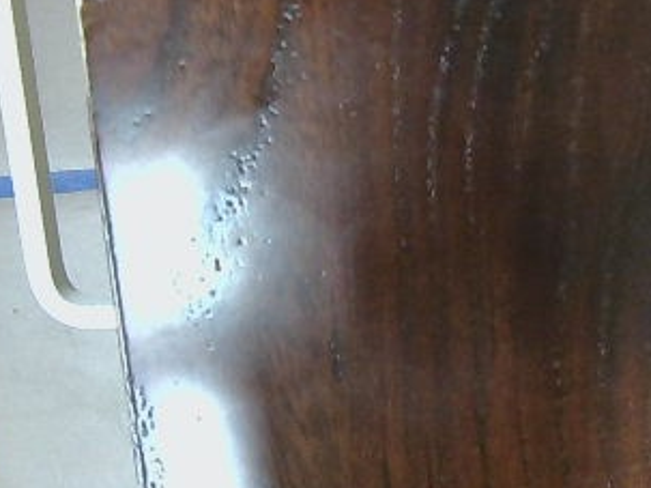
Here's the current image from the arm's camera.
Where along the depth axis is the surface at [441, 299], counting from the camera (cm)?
It's 25.6 cm away.

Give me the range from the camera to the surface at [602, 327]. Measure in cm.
Approximately 25.4 cm.

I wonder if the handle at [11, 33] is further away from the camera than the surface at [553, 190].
yep

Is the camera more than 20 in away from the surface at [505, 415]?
nope

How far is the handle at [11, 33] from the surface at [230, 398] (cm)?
That's roughly 12.8 cm.

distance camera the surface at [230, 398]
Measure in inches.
About 10.4 in from the camera.

